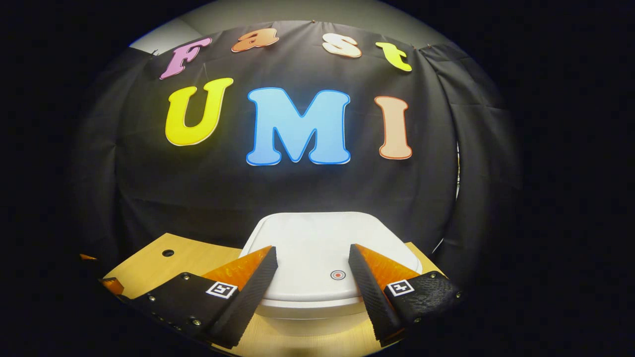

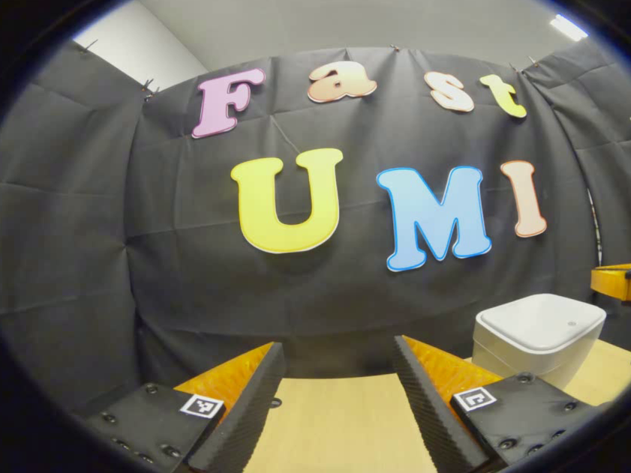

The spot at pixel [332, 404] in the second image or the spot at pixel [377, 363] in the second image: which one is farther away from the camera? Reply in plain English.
Looks like the spot at pixel [377, 363] in the second image.

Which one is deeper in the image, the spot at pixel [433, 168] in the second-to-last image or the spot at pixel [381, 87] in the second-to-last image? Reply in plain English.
The spot at pixel [433, 168] in the second-to-last image is deeper.

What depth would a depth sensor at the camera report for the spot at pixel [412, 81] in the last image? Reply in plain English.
Looks like 63.0 cm.

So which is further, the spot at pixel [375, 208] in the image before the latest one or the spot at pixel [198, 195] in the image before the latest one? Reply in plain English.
The spot at pixel [375, 208] in the image before the latest one lies farther out.

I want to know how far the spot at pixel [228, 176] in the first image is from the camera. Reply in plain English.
Close to 45.6 cm.

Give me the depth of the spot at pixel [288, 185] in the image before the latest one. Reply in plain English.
49.2 cm from the camera.

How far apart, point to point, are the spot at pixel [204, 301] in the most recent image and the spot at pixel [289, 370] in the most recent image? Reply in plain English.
It's about 37.2 cm.

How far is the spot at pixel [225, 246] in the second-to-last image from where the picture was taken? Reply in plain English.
Maybe 49.2 cm.

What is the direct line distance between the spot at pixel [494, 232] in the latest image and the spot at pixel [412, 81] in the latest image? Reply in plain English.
approx 65.8 cm

